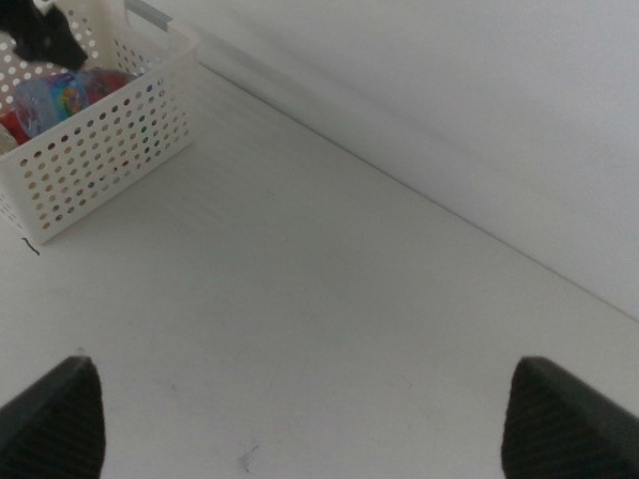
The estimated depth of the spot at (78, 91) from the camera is 68.8cm.
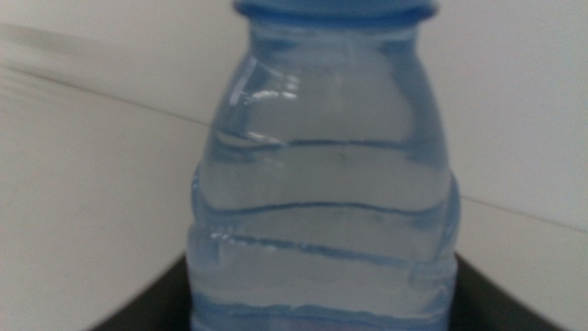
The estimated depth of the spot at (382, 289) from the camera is 21.1cm.
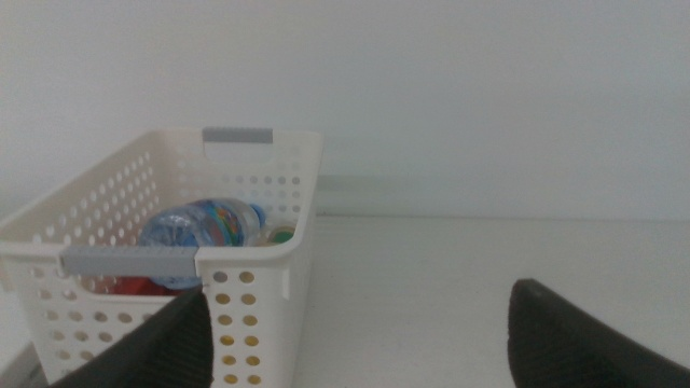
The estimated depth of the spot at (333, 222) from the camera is 63.8cm.
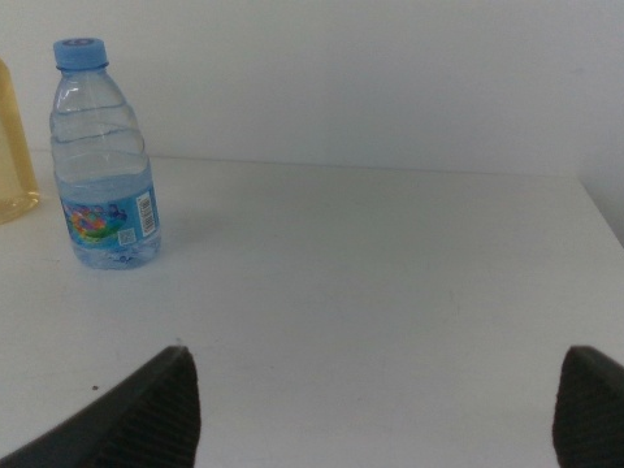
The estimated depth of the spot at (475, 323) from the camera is 39.8cm.
